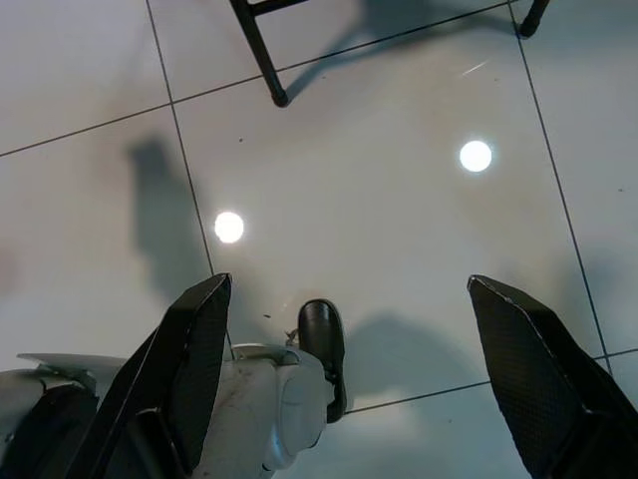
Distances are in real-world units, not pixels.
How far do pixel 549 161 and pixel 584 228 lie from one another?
0.12 metres

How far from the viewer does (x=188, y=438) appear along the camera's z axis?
76 mm

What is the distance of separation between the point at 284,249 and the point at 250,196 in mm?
111

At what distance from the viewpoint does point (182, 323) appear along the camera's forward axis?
0.08 m

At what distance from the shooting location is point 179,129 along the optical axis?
717 mm

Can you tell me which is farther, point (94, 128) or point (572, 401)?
point (94, 128)

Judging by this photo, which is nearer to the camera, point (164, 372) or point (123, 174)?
point (164, 372)

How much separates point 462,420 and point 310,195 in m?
0.44

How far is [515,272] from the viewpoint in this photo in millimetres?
647

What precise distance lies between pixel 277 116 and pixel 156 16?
0.976 feet

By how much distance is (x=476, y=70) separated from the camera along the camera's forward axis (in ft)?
2.19

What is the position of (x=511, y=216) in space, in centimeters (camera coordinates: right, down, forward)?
(31.6, -2.7, 65.4)

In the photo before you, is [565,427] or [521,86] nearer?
[565,427]

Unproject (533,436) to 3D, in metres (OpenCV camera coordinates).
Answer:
(0.044, 0.042, 0.081)

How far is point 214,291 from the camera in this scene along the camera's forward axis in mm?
99

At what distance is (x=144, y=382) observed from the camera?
0.07 m

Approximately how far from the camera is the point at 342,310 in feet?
2.19

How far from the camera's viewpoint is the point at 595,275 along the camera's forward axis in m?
0.64

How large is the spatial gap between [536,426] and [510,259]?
629 mm

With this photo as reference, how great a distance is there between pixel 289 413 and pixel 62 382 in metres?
0.20

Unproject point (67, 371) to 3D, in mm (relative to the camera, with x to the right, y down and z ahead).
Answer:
(-222, 123, 350)
